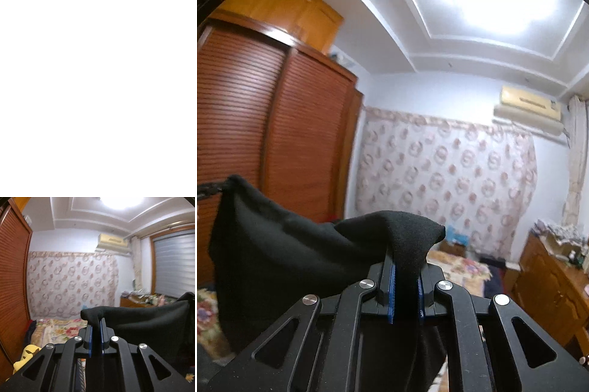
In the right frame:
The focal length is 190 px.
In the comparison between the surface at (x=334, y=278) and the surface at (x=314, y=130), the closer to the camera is the surface at (x=334, y=278).
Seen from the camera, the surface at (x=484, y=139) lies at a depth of 1.88 metres.
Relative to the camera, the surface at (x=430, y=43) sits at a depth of 1.51 metres.
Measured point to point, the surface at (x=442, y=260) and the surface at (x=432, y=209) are 0.89 metres apart.
